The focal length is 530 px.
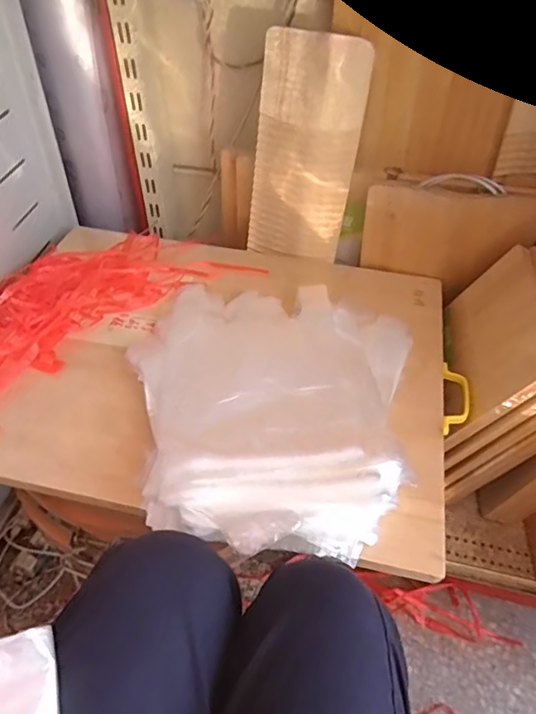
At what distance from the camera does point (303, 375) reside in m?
0.680

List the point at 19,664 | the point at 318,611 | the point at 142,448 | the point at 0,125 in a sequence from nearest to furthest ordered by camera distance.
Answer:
the point at 19,664 < the point at 318,611 < the point at 142,448 < the point at 0,125

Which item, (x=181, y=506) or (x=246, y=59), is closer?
(x=181, y=506)

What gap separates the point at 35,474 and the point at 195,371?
0.726 ft

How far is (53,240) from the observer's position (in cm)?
96.4

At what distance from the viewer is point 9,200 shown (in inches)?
33.41

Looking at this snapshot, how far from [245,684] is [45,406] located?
42.6 centimetres

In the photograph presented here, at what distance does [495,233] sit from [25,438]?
722 mm

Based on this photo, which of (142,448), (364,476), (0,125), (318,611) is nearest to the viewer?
(318,611)

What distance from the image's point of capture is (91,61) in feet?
2.792

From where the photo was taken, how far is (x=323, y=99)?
77.1 centimetres

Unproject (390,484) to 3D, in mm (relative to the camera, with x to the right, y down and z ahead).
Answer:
(123, 128, 531)

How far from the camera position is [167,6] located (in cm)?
83.0

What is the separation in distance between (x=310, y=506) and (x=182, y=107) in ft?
2.469

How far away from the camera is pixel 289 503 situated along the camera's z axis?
20.52 inches

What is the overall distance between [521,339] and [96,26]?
76.9 centimetres

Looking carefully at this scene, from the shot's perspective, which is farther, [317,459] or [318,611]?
[317,459]

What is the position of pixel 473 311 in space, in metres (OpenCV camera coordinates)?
(0.309, -0.068, 0.796)

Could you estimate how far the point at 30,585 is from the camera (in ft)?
2.946

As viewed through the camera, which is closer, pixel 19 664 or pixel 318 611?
pixel 19 664

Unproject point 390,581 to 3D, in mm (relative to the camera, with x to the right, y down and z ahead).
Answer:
(209, 382, 901)

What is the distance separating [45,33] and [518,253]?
0.799m

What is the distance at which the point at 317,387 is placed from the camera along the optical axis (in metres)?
0.664
